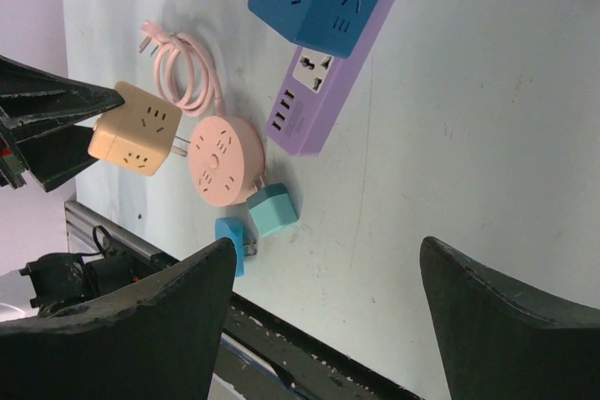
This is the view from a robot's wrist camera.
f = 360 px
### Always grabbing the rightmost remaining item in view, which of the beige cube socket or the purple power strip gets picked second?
The beige cube socket.

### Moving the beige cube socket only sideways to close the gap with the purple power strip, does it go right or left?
Right.

